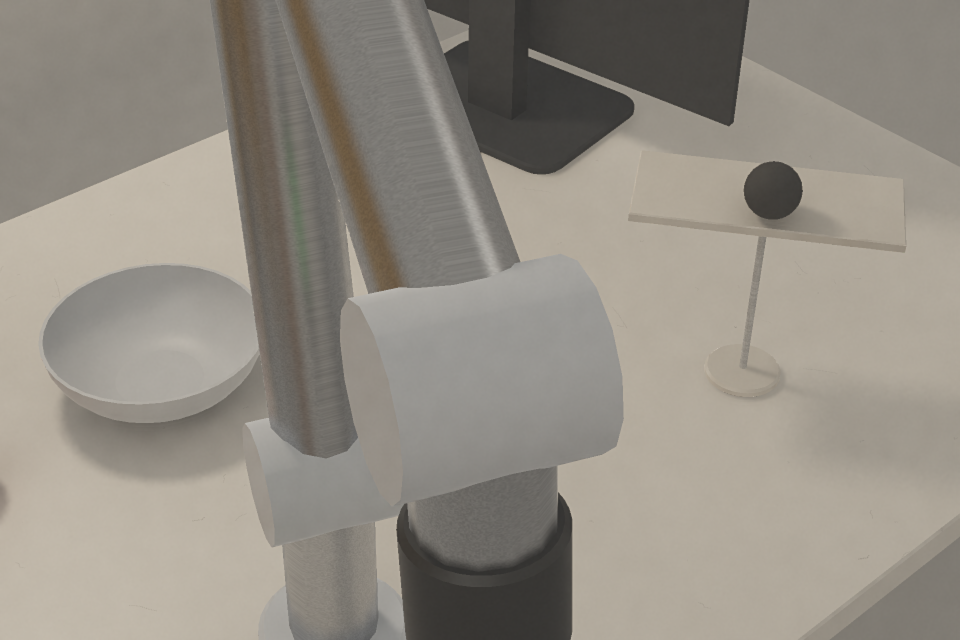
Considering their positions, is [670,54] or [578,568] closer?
[578,568]

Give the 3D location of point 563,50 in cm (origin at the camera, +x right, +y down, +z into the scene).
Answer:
(8.0, -26.0, 157.9)

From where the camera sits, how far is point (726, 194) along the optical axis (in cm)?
123.9

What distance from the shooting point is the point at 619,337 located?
1385 millimetres

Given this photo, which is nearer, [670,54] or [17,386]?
[17,386]

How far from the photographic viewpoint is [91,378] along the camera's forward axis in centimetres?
132.0

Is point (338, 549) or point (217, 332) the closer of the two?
point (338, 549)

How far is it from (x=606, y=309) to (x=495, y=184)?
21.2cm

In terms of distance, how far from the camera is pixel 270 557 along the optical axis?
3.883ft

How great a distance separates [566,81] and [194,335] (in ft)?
1.742

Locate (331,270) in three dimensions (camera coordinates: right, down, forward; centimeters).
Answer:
(-8.4, -2.8, 92.5)

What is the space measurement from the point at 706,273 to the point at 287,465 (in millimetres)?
600

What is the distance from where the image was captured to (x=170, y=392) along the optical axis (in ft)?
4.317

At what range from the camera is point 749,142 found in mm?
1626

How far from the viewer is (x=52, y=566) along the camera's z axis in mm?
1174

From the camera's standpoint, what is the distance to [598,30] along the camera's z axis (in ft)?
5.051

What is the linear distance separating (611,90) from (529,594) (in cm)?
111.2

